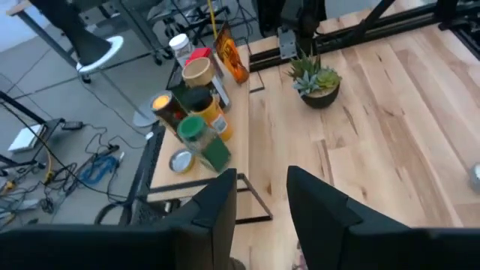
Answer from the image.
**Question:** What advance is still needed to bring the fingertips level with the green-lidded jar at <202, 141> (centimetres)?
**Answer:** 24.6 centimetres more.

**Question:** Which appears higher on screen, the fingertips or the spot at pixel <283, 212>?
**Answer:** The fingertips are higher in the picture.

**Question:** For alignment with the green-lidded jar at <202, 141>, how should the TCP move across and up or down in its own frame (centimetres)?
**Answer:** It's 7.0 centimetres to the left and 7.5 centimetres down.

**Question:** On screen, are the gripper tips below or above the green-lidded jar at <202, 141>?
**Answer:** The gripper tips appear below the green-lidded jar at <202, 141> in the photo.

